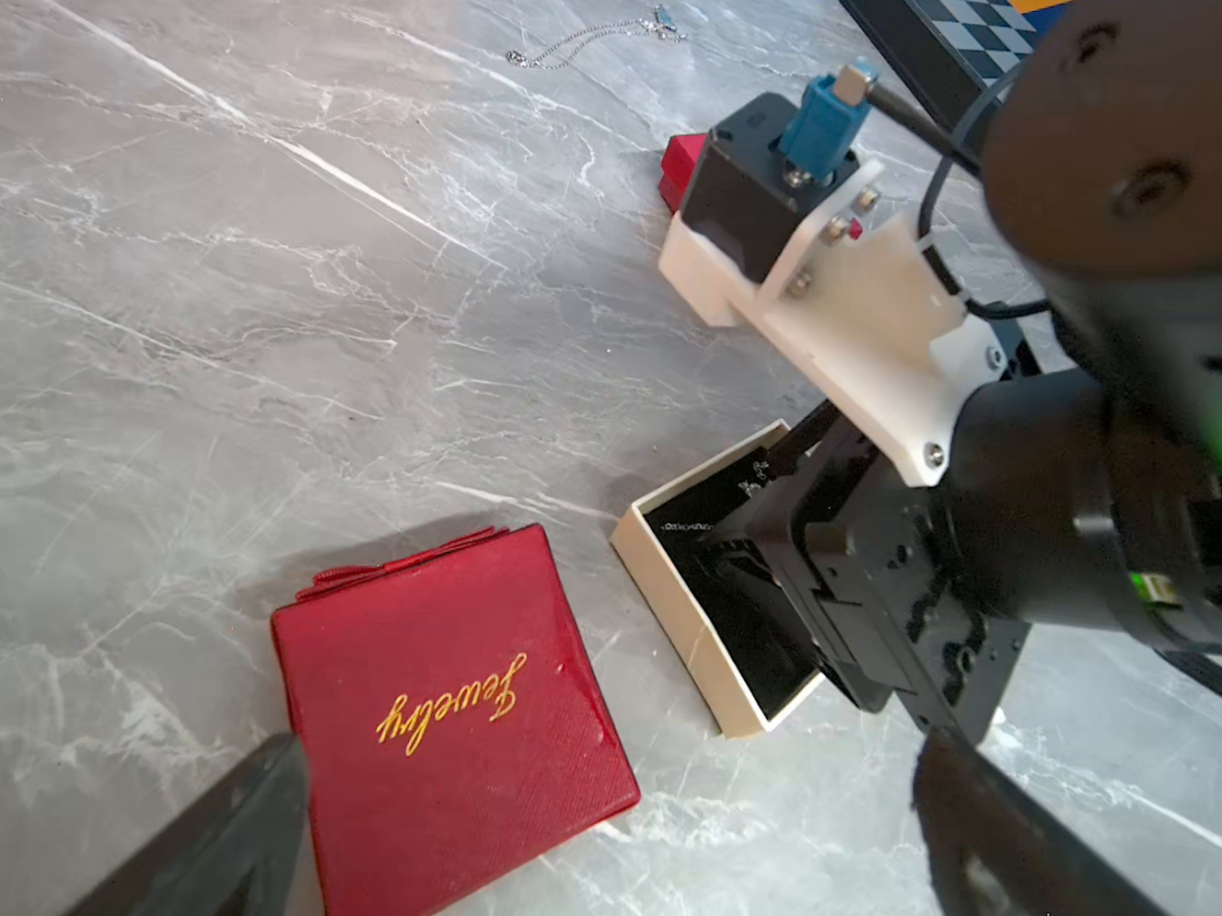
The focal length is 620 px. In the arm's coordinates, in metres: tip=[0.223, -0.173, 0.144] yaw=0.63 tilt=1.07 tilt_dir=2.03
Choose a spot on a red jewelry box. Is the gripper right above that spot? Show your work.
Red jewelry box: pixel (453, 724)
Going straight down, the gripper lands at: (514, 800)
Offset right in the image ≈ -0.018 m
Offset up in the image ≈ 0.017 m
Image right, in the arm's axes = (cos(yaw), sin(yaw)) = (cos(0.63), sin(0.63)) = (0.808, 0.589)
Image up, in the arm's axes = (-sin(yaw), cos(yaw)) = (-0.589, 0.808)
Move = offset right · image right + offset up · image up = -0.018 · (0.808, 0.589) + 0.017 · (-0.589, 0.808) = (-0.025, 0.003) m
Goal = tip + move = (0.223, -0.173) + (-0.025, 0.003) = (0.198, -0.170) m
Length of the move = √((-0.025)² + 0.003²) = 0.025 m
Lined up (within 0.02 m)? 0.025 ≥ 0.02, so no
